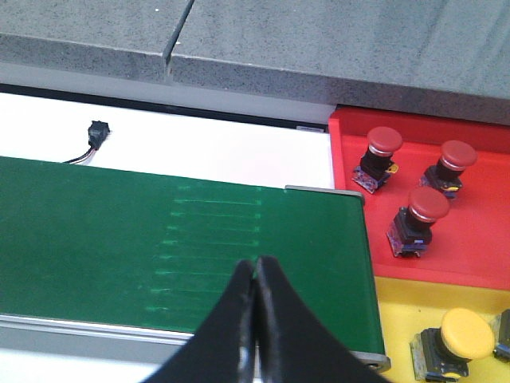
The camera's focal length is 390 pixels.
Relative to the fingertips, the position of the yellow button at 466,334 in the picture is lower.
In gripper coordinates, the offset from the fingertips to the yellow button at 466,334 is 0.153 metres to the right, 0.135 metres down and 0.136 metres forward.
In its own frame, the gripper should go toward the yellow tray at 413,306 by 0.150 metres to the right and 0.176 metres down.
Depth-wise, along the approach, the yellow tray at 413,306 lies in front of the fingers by 0.219 metres.
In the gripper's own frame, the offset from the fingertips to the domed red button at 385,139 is 0.139 metres to the right, 0.036 metres down and 0.321 metres forward.
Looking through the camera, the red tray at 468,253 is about 0.429 metres away.
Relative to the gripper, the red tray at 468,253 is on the right.
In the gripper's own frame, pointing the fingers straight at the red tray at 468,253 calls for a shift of 0.228 metres to the right and 0.151 metres down.
